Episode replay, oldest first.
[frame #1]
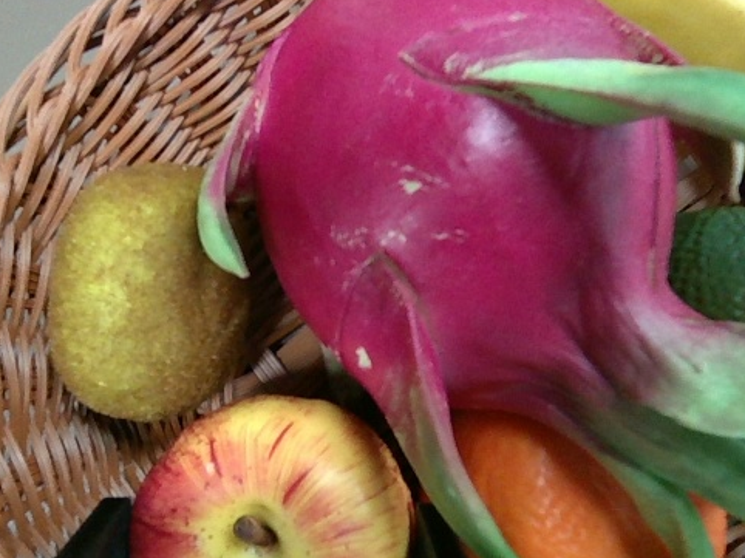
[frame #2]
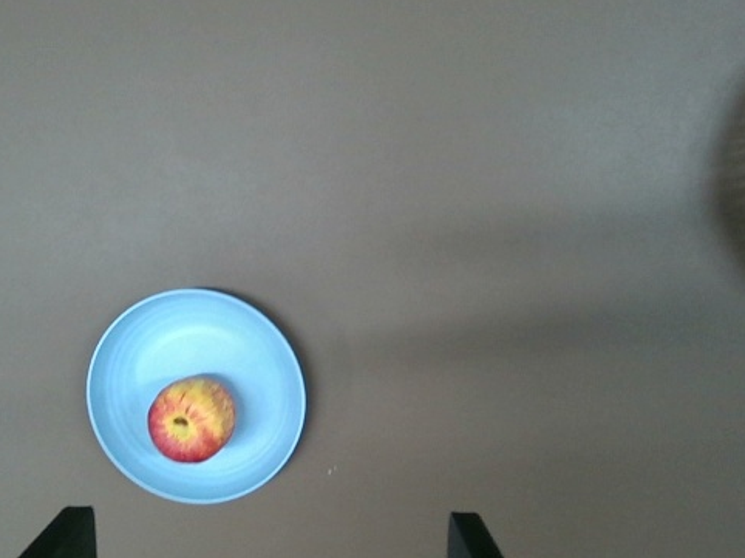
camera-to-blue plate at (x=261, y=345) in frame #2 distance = 54.2 centimeters
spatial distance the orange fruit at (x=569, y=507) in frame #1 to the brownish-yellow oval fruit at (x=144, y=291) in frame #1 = 10.8 centimeters
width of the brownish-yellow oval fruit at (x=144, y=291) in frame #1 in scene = 4.9 centimeters
